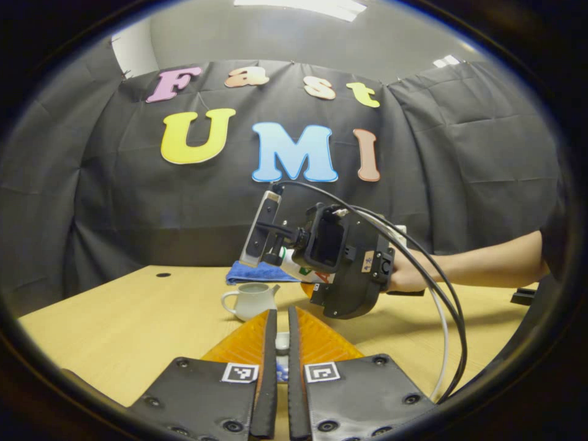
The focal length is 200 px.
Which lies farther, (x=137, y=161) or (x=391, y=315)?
(x=137, y=161)

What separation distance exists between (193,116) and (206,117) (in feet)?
0.218

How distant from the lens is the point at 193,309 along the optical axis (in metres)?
0.362

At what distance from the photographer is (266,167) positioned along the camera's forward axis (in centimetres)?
79.0

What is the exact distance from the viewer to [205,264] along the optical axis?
75.3cm

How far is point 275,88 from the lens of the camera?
829mm

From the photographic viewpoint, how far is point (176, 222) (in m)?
0.704

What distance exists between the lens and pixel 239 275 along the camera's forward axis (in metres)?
0.583

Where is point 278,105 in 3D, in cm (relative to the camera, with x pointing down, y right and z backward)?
(-66.0, -6.6, -82.3)

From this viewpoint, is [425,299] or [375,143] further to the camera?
[375,143]

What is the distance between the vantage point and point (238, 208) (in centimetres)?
76.0

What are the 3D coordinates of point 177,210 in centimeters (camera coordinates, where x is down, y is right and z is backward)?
(-5.1, -48.1, -70.6)

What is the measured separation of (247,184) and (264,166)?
11.5cm

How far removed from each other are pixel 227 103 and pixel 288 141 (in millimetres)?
397

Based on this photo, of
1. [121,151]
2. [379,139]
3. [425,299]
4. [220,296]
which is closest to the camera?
[425,299]

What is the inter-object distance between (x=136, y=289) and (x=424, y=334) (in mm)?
731

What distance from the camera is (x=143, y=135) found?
2.191 ft

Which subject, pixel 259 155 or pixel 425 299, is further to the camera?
pixel 259 155

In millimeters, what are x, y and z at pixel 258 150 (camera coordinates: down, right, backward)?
(-343, -148, -787)

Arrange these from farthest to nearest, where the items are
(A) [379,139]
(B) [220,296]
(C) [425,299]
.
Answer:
(A) [379,139] > (B) [220,296] > (C) [425,299]

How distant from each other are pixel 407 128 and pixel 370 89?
39.4cm

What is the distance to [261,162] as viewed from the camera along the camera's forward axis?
0.787m

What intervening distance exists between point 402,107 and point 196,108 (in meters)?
1.258
